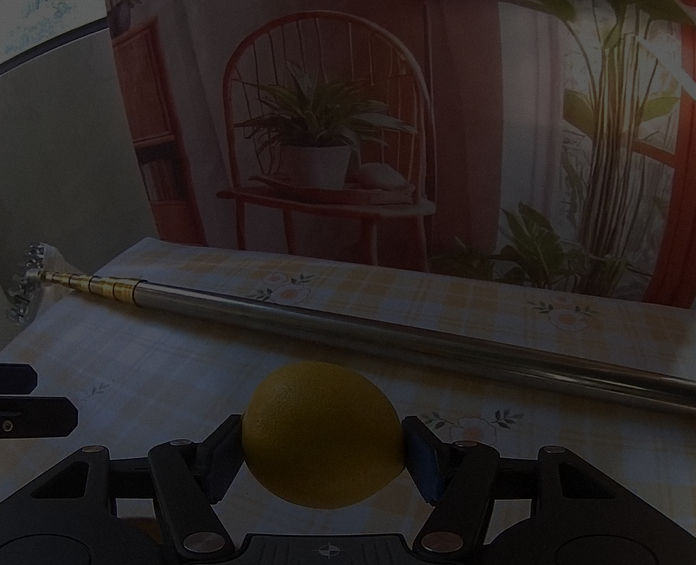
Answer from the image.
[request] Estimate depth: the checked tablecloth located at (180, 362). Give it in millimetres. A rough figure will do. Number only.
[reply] 325
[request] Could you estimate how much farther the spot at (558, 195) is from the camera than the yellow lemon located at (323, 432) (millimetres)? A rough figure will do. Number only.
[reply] 468
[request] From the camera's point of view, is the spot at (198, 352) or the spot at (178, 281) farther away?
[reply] spot at (178, 281)
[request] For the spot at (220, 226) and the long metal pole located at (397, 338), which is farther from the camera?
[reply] spot at (220, 226)
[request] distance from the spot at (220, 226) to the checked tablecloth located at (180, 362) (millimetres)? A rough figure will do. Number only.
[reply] 653
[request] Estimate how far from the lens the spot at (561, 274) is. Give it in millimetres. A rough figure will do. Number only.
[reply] 629
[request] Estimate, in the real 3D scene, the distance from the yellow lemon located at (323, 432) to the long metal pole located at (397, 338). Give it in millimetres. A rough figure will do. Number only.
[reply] 190
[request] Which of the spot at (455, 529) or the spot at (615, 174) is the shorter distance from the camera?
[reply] spot at (455, 529)
